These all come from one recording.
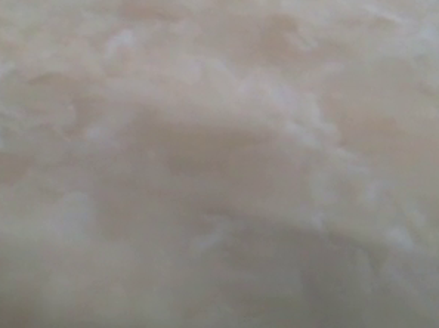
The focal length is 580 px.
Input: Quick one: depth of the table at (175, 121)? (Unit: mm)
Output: Somewhere near 228 mm.
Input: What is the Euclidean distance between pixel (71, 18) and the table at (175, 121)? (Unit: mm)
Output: About 79 mm.
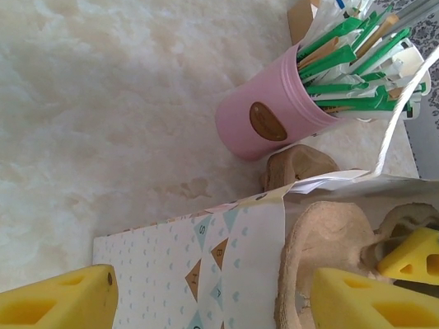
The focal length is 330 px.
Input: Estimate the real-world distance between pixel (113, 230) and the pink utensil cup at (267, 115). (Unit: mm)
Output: I get 216 mm.
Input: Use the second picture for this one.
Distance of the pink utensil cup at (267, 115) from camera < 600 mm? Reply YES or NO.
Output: YES
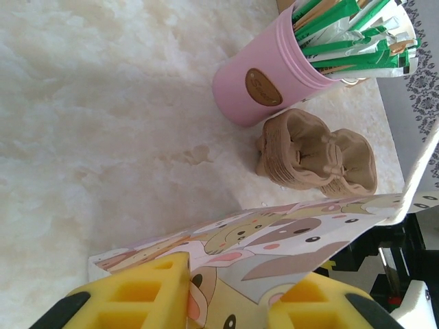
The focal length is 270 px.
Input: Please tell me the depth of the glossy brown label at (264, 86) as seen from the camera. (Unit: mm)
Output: 331 mm, roughly.
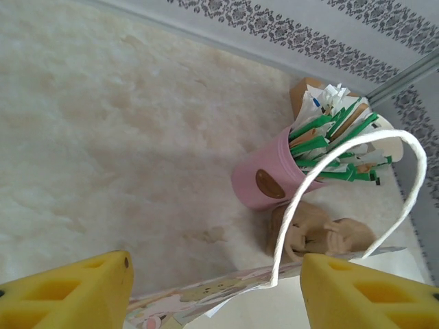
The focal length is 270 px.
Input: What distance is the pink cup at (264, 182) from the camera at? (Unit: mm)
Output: 421 mm from the camera.
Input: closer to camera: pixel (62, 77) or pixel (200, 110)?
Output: Pixel (62, 77) sits closer.
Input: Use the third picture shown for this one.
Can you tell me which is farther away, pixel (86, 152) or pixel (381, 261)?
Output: That's pixel (86, 152).
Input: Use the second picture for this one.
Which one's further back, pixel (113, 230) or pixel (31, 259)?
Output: Farther: pixel (113, 230)
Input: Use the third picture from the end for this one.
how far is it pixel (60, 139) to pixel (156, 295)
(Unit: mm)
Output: Just about 223 mm.
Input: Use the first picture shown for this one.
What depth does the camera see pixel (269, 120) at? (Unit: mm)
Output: 235 mm or so.
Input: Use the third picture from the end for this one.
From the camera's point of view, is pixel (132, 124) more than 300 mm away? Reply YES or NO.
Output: YES
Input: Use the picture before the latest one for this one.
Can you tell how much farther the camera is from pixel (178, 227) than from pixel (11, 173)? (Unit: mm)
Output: I'd say 77 mm.
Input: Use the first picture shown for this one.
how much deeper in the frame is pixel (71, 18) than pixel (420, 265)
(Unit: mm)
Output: My estimate is 58 mm.
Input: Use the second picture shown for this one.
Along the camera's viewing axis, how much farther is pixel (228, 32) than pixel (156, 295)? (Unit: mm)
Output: My estimate is 338 mm.
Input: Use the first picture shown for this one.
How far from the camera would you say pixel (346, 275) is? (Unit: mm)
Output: Estimated at 196 mm.
